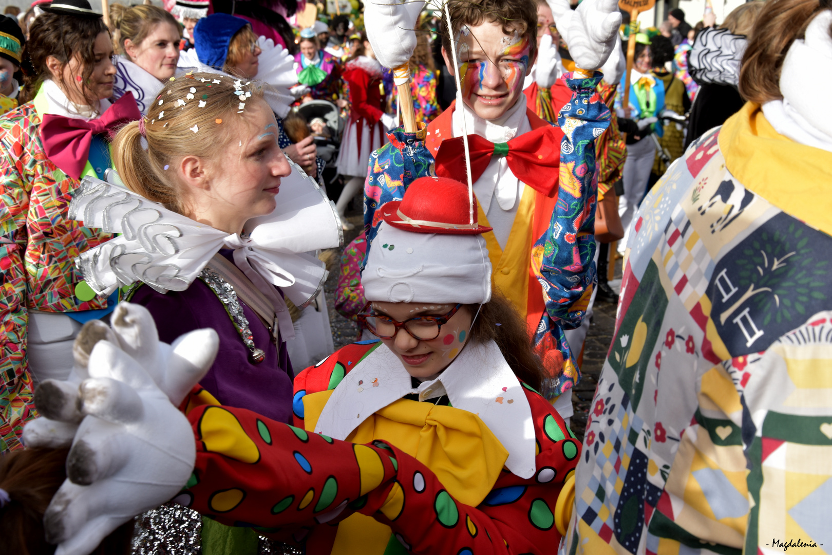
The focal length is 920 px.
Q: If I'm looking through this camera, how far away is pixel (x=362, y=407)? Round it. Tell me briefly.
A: The distance between the lens and pixel (x=362, y=407) is 1.2 m.
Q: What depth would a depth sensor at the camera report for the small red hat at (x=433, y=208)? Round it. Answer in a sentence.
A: Relative to the camera, the small red hat at (x=433, y=208) sits at a depth of 1.2 m.
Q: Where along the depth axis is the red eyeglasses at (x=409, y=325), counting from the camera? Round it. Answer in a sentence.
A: Relative to the camera, the red eyeglasses at (x=409, y=325) sit at a depth of 1.2 m.
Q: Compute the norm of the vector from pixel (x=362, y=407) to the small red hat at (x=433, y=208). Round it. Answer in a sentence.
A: From pixel (x=362, y=407) to the small red hat at (x=433, y=208) it is 0.3 m.
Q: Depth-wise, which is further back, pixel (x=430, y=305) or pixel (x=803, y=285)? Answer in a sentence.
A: Given pixel (x=430, y=305) and pixel (x=803, y=285), the farther one from the lens is pixel (x=430, y=305).
